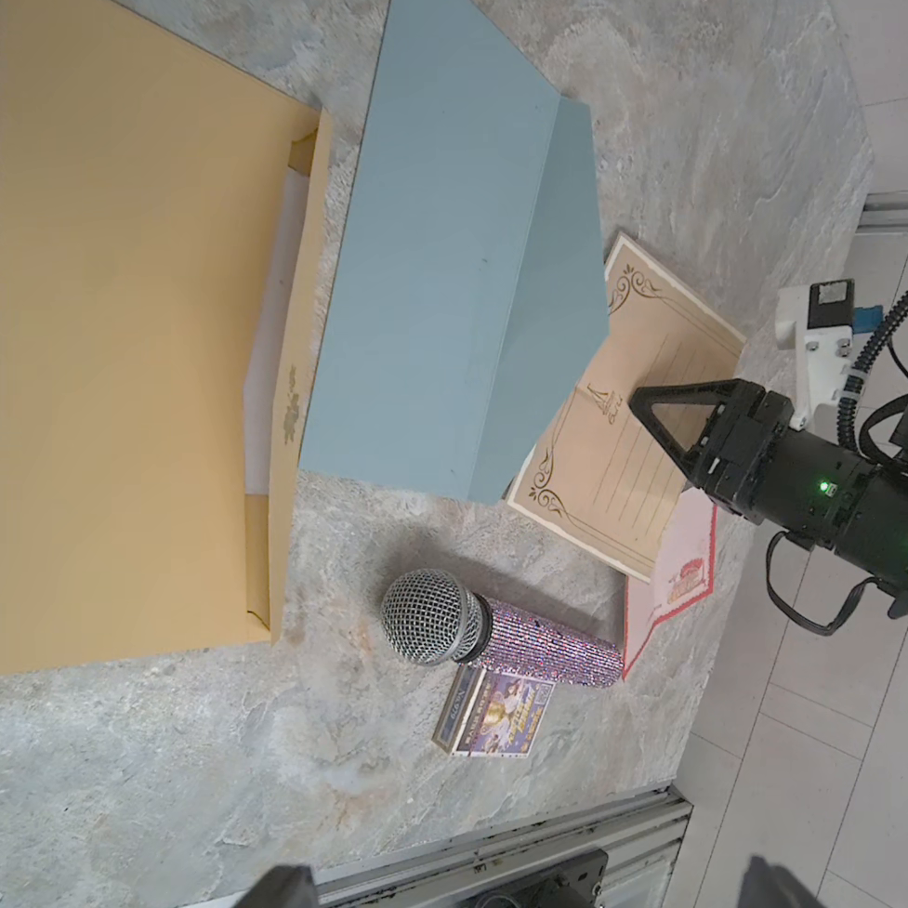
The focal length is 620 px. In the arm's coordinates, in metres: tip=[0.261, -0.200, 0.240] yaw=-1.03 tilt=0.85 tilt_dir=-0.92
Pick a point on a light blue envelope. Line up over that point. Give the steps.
Light blue envelope: pixel (467, 307)
Spot straight below the gripper: (80, 522)
Error right in the picture ≈ 0.193 m
Error up in the picture ≈ 0.064 m
Picture right, in the arm's axes = (cos(yaw), sin(yaw)) = (cos(-1.03), sin(-1.03)) = (0.515, -0.857)
Picture up, in the arm's axes = (-sin(yaw), cos(yaw)) = (0.857, 0.515)
Move = error right · picture right + error up · picture up = 0.193 · (0.515, -0.857) + 0.064 · (0.857, 0.515) = (0.154, -0.132) m
New position = tip + move = (0.261, -0.200) + (0.154, -0.132) = (0.415, -0.332) m
Length of the move = √(0.154² + (-0.132)²) = 0.203 m
Lined up before the move (within 0.02 m)? 0.203 ≥ 0.02, so no
